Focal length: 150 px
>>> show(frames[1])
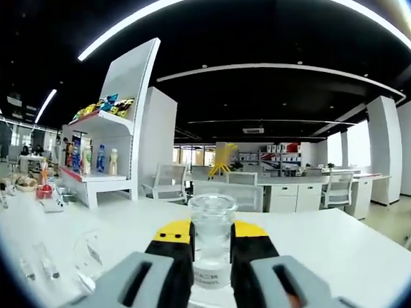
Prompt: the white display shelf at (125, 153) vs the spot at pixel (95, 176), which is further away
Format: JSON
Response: {"answer": "white display shelf at (125, 153)"}

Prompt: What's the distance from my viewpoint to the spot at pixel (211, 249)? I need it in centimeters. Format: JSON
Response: {"answer_cm": 10.1}

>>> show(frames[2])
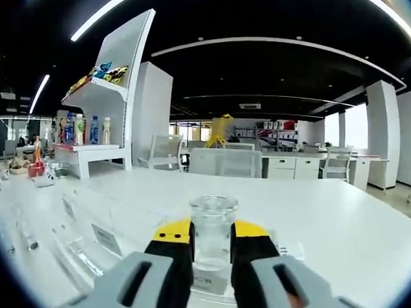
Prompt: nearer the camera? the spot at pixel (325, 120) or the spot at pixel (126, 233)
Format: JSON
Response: {"answer": "spot at pixel (126, 233)"}

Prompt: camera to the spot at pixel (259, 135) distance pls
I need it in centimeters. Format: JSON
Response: {"answer_cm": 553.8}

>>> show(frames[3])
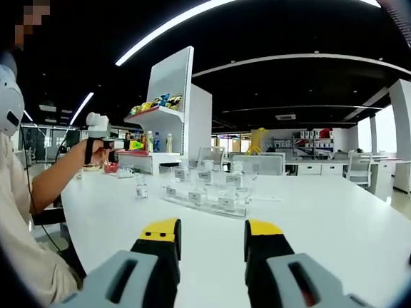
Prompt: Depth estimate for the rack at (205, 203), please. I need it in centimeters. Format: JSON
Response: {"answer_cm": 46.6}

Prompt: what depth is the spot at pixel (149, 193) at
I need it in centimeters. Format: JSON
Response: {"answer_cm": 62.5}

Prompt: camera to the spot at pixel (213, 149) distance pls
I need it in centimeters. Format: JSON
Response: {"answer_cm": 232.4}

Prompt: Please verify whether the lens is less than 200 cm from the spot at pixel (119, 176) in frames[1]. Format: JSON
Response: {"answer": true}

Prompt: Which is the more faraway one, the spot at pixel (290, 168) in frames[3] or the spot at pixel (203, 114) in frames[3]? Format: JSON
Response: {"answer": "spot at pixel (203, 114) in frames[3]"}

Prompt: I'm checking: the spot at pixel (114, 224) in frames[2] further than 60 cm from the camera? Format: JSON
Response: {"answer": false}

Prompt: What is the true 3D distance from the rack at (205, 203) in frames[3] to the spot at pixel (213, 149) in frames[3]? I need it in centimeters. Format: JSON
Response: {"answer_cm": 187.6}

